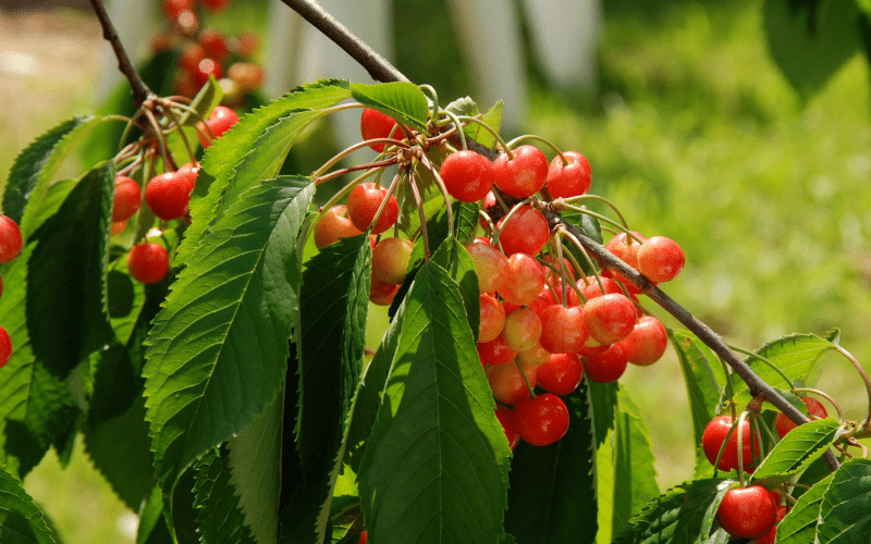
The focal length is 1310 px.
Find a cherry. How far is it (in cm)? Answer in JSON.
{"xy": [747, 511], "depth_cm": 47.8}
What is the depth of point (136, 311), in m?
0.609
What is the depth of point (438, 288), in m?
0.453
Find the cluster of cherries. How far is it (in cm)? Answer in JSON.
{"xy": [523, 279], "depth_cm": 48.3}
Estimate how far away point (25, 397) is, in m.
0.568
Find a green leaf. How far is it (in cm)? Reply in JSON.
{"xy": [225, 326], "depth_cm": 44.5}
